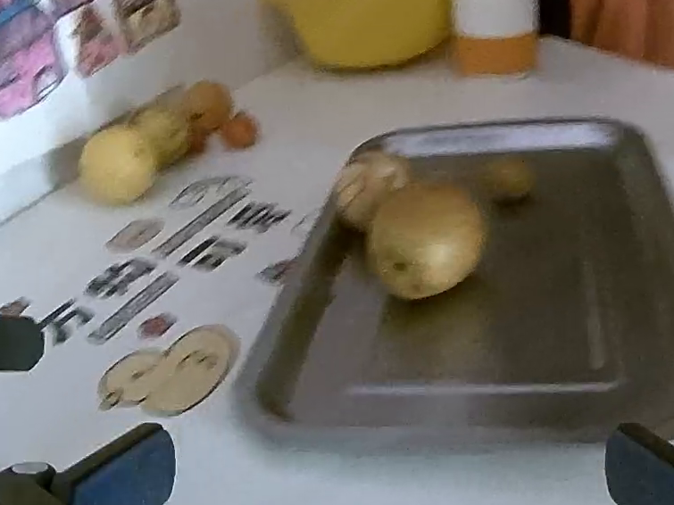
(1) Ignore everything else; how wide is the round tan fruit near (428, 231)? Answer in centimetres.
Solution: 6 centimetres
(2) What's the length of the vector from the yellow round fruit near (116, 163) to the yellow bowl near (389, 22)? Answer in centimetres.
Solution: 30 centimetres
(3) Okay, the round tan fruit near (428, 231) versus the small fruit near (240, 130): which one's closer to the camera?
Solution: The round tan fruit
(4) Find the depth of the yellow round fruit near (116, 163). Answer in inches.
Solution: 17 inches
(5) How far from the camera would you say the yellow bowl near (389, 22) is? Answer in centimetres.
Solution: 60 centimetres
